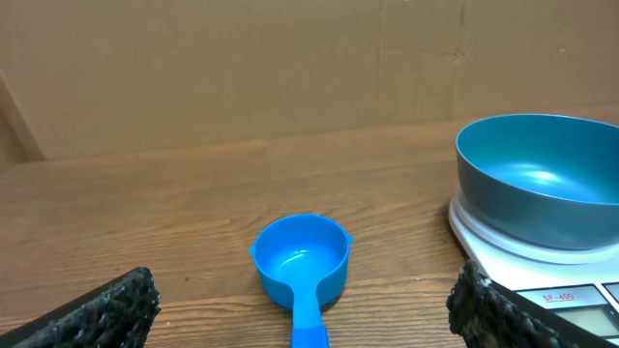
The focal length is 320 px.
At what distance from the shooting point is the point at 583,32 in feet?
1.832

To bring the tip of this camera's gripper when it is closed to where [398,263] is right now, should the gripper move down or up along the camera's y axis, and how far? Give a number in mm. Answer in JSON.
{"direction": "down", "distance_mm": 55}

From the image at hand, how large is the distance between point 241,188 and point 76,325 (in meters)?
0.404

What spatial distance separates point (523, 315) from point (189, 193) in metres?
0.460

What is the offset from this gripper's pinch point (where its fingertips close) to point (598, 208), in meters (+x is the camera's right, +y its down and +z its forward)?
(0.201, -0.011, 0.121)

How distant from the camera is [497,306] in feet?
0.252

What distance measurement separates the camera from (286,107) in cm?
59.8

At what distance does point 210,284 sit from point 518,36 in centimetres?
64.1

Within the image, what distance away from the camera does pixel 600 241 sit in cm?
24.1

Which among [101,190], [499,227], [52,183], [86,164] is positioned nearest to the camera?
[499,227]

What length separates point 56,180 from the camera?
1.792ft

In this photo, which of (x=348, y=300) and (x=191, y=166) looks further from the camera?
(x=191, y=166)

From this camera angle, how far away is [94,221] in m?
0.425

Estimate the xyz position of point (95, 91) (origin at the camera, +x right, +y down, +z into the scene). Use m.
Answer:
(-0.391, -0.152, 0.564)

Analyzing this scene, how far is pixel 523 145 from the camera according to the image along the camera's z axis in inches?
13.99

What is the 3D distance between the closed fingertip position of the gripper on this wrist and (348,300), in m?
0.209

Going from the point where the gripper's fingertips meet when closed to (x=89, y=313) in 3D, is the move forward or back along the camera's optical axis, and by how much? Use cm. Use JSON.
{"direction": "back", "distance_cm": 2.7}

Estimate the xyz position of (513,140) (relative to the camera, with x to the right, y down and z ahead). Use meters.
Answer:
(0.231, -0.039, 0.356)

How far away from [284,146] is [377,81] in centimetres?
21.0

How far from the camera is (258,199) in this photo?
1.438 feet

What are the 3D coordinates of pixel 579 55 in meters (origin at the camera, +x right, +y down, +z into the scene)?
(0.500, -0.222, 0.578)

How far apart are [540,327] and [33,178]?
2.435 feet

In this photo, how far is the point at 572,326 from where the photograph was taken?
0.206 ft

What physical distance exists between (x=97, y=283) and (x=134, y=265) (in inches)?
1.49

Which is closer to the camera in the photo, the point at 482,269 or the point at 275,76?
the point at 482,269

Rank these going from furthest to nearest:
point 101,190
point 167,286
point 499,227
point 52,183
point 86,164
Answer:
point 86,164
point 52,183
point 101,190
point 167,286
point 499,227

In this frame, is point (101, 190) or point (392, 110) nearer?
point (101, 190)
